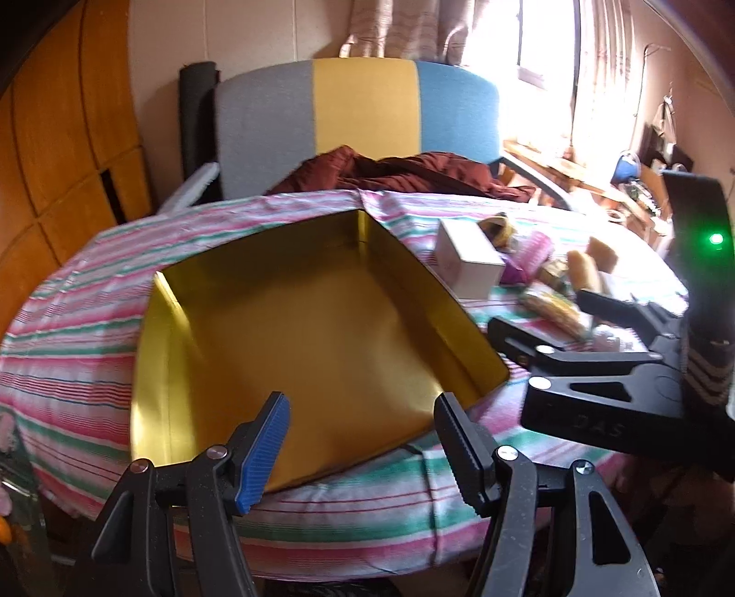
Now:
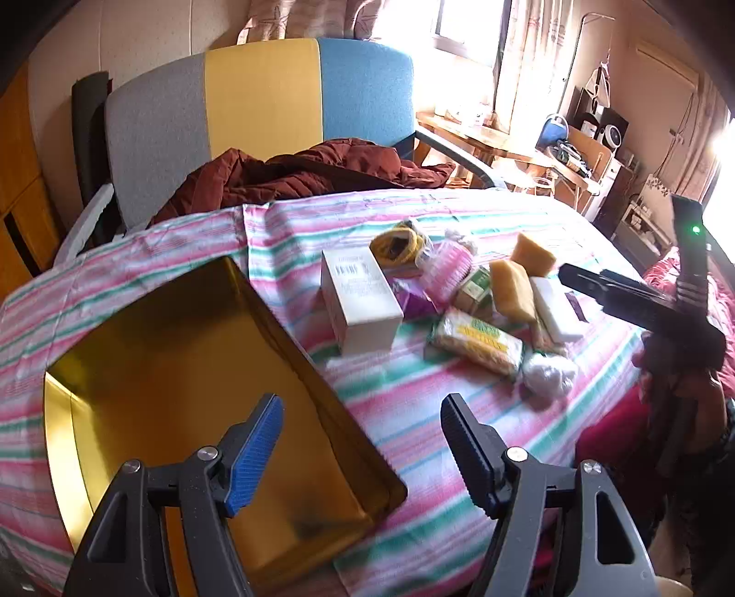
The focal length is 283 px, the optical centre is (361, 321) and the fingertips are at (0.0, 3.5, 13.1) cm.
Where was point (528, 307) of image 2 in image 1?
[595, 288]
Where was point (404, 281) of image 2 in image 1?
[501, 253]
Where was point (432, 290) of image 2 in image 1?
[522, 264]
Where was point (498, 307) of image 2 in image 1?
[572, 285]
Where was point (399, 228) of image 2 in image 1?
[496, 216]
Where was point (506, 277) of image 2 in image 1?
[579, 262]
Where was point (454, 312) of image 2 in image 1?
[538, 283]
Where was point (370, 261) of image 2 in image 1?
[478, 230]
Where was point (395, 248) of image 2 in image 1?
[492, 231]
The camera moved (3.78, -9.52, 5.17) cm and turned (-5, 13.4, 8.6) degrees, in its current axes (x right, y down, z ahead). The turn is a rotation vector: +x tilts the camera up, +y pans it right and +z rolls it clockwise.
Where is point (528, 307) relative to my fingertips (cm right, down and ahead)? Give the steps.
Same point in image 1: (595, 288)
Lens distortion: too large to triangulate
Estimated depth ~ 28.2 cm
Right of the camera ~ 19.1 cm
Down from the camera ~ -1.6 cm
Offset = (right, down, depth) - fingertips = (19.1, -1.6, 28.2) - (0.0, 3.5, 13.1) = (19.1, -5.1, 15.1) cm
If I closed now, would that point be between the fingertips? no
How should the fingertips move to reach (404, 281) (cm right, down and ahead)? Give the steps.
Same point in image 1: (501, 253)
Lens distortion: too large to triangulate
Estimated depth ~ 29.5 cm
Right of the camera = (x - centre x) * depth / focal length = (404 - 361) * 29.5 / 283 = 4.5 cm
Down from the camera = (y - centre y) * depth / focal length = (281 - 321) * 29.5 / 283 = -4.2 cm
Offset = (right, down, depth) - fingertips = (4.5, -4.2, 29.5) - (0.0, 3.5, 13.1) = (4.5, -7.7, 16.4) cm
If I closed now, would that point be between the fingertips? no
